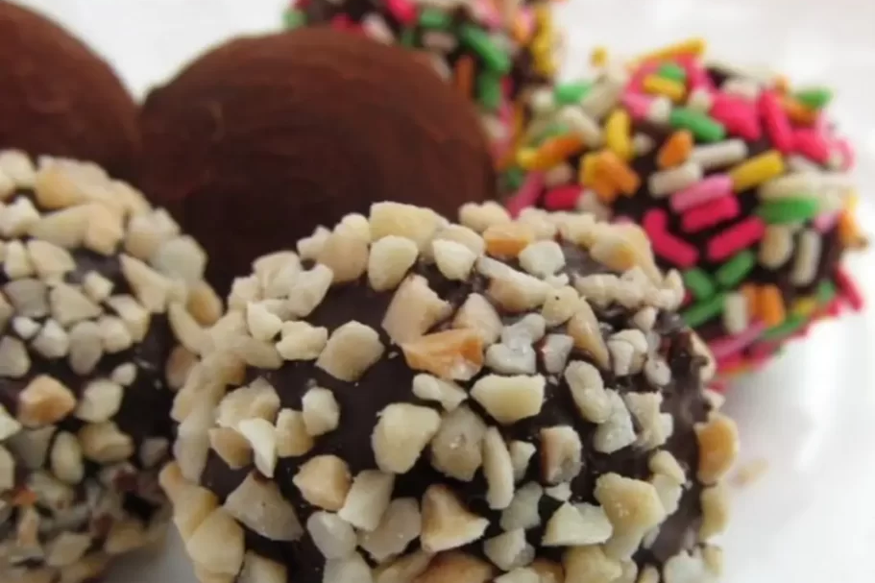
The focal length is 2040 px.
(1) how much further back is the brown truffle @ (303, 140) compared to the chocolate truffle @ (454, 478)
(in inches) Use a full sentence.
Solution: The front-to-back separation from the chocolate truffle @ (454, 478) back to the brown truffle @ (303, 140) is 1 in.
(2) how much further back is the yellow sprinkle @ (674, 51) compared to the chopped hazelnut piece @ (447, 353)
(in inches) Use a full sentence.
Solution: The front-to-back separation from the chopped hazelnut piece @ (447, 353) back to the yellow sprinkle @ (674, 51) is 2 in.
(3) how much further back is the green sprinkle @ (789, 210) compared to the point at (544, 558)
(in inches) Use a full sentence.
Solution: The front-to-back separation from the point at (544, 558) back to the green sprinkle @ (789, 210) is 1 in.
